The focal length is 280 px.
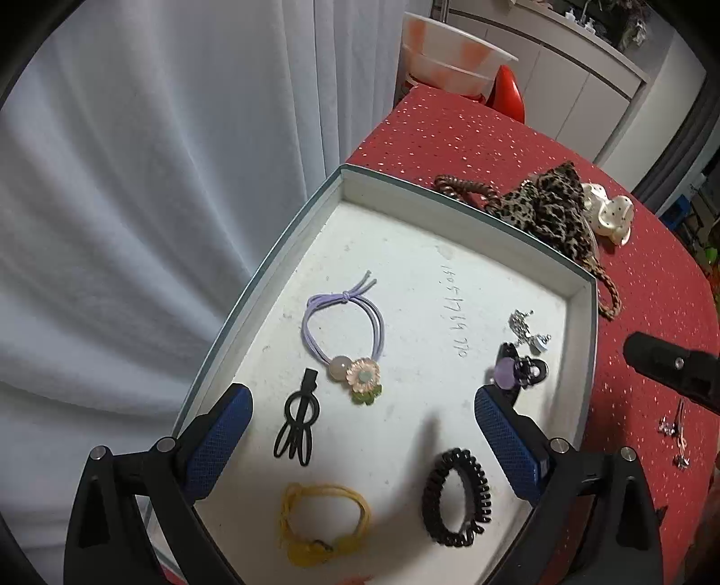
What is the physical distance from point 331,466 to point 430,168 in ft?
0.828

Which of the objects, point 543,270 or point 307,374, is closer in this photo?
point 307,374

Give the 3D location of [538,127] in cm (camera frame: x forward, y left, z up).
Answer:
(112.8, -103.2, 105.8)

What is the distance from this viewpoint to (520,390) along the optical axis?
0.493ft

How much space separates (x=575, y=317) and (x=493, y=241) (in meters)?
0.089

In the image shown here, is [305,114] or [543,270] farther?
[305,114]

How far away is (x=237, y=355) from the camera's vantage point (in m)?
0.149

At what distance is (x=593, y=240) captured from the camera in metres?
0.178

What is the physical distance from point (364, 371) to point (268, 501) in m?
0.097

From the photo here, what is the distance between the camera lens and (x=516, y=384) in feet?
0.446

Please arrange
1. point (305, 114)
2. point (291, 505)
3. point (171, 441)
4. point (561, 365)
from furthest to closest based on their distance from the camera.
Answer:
point (305, 114)
point (561, 365)
point (291, 505)
point (171, 441)

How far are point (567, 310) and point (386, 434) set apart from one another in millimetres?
169

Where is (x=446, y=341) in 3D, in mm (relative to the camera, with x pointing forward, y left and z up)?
(164, -51, -21)

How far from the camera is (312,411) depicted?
14.6 cm

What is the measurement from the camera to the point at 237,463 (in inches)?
5.20

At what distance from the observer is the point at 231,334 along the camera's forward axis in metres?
0.137

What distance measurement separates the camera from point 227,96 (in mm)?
239

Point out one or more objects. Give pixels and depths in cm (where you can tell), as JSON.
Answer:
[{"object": "yellow tie", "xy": [322, 522]}, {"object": "black spiral tie", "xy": [457, 495]}, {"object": "white box", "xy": [581, 315], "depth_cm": 16.0}, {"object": "flower", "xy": [347, 342], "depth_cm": 16.3}, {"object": "black clip", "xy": [297, 423], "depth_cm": 14.1}, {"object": "red desk", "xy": [473, 131], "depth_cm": 27.5}]
